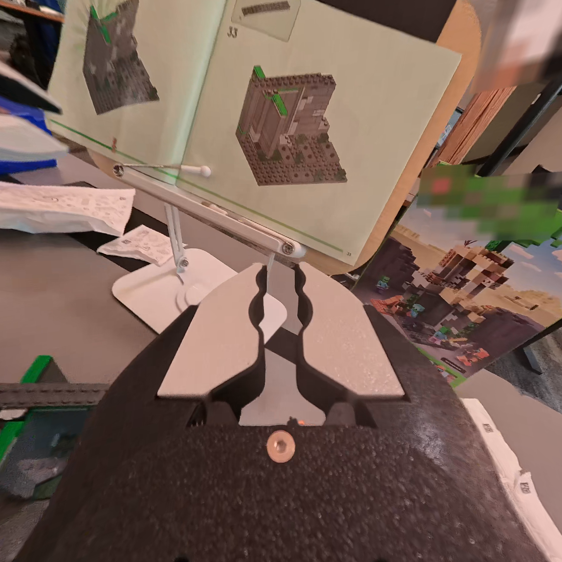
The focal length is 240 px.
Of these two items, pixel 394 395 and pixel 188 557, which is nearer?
pixel 188 557

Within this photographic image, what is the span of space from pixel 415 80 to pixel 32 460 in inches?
16.13

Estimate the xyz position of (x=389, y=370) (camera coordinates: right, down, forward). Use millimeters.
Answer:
(32, 26, 70)

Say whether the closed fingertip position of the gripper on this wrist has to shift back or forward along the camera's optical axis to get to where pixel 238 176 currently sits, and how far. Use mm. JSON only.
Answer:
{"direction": "forward", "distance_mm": 82}

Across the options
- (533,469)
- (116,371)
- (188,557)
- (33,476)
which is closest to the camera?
(188,557)

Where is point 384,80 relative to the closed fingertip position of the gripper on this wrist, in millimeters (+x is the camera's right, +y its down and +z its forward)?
(83, -154, 46)

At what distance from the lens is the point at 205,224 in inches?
20.40

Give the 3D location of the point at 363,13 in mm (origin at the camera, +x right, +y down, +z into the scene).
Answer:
(64, -209, 184)

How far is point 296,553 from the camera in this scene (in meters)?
0.04

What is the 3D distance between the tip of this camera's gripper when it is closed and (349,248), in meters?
0.10

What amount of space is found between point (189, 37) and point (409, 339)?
414 mm

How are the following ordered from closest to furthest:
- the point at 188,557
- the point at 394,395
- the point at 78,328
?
the point at 188,557 → the point at 394,395 → the point at 78,328

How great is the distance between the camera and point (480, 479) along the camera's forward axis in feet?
0.16

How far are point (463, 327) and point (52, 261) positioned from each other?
22.38 inches

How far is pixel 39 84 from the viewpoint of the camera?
2779 mm

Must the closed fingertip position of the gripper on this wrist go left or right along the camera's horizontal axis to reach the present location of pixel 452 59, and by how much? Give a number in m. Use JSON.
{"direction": "right", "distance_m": 0.131}

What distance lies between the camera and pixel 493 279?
0.859 ft

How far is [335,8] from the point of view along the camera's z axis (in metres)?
0.19

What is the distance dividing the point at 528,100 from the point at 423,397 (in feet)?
15.53

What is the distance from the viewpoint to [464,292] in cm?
28.1

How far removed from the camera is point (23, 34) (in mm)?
2943

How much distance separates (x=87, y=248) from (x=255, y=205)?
0.32m

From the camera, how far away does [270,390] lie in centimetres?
29.4

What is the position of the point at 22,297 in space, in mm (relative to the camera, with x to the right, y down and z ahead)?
(-320, 20, 292)

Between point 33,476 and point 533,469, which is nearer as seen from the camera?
point 33,476

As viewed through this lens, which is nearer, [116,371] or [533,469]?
[116,371]

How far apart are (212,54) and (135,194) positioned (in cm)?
41.4
